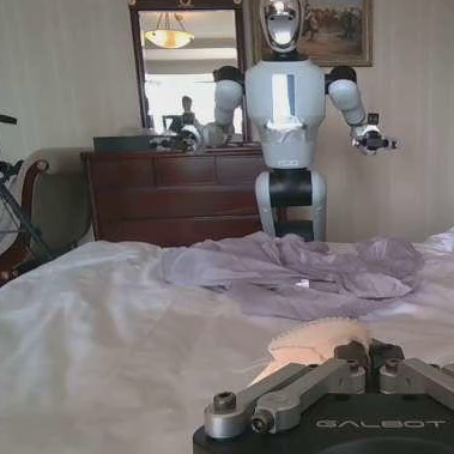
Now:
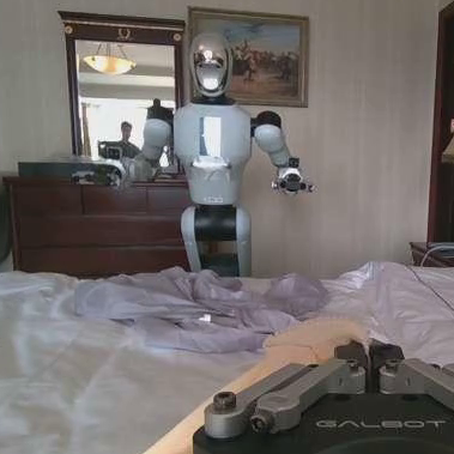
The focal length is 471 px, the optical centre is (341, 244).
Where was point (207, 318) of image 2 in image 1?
[305, 283]
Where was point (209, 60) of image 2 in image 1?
[280, 12]
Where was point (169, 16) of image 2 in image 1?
out of view
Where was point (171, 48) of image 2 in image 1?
[232, 12]
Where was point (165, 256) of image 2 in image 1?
[236, 226]
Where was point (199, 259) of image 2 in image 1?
[274, 226]
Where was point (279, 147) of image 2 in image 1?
[355, 105]
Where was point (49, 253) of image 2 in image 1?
[126, 225]
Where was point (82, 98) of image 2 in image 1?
[146, 73]
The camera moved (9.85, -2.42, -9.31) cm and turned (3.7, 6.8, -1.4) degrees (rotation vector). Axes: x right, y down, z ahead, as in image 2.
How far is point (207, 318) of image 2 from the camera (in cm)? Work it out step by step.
Match in image 1: (305, 283)
Lens distortion: small
With the camera's turn undone = (305, 283) rotated by (-3.7, -6.8, 1.4) degrees = (246, 313)
Shift in x = 246 − 207 = 39 px
Pixels from centre = 246 − 341 = -95 px
Depth = (focal length × move right − pixels from centre × move ahead) / shift = (471 × 9.85 − (-95) × (-9.31)) / 39 = (4639.35 − 884.45) / 39 = 3754.9 / 39 = 96.3 cm
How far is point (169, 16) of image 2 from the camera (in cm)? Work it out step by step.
Match in image 1: out of view, so can't triangulate
Depth ≈ 310.5 cm
